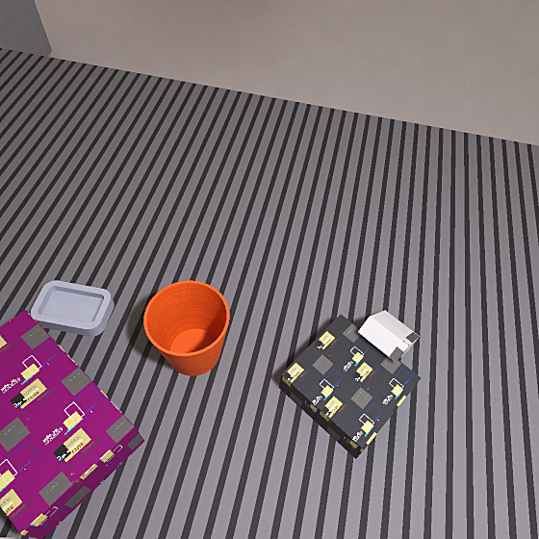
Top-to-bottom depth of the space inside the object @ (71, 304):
1.1 centimeters
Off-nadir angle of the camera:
34 degrees
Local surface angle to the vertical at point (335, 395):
90 degrees
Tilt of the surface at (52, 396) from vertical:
90 degrees
